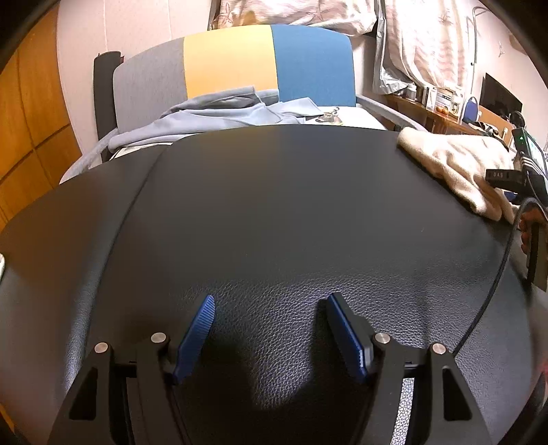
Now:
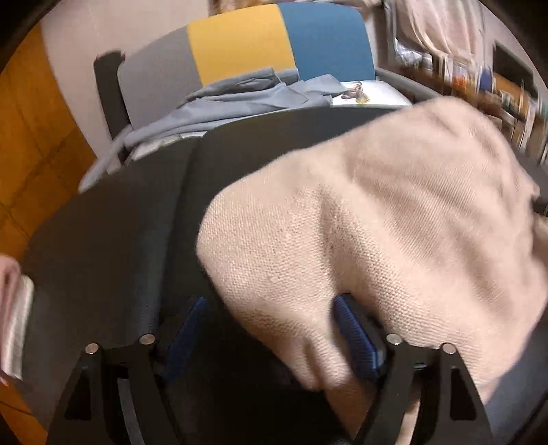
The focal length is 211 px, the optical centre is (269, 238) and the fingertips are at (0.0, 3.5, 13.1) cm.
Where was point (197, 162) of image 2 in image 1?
[156, 169]
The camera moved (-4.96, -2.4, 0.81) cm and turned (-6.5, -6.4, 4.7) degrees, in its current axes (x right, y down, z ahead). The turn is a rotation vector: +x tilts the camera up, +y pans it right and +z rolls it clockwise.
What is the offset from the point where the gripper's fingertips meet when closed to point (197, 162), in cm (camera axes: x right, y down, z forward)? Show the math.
Same point in image 1: (156, 169)
Lens distortion: too large to triangulate
Depth ≈ 30.7 cm
Right of the camera ≈ -11.5 cm
Down from the camera ≈ -12.2 cm
Offset = (right, down, depth) - fingertips = (-11.5, -12.2, 30.7) - (0.0, 3.5, 13.1) = (-11.5, -15.7, 17.6) cm
If I closed now, would that point be between the fingertips? no
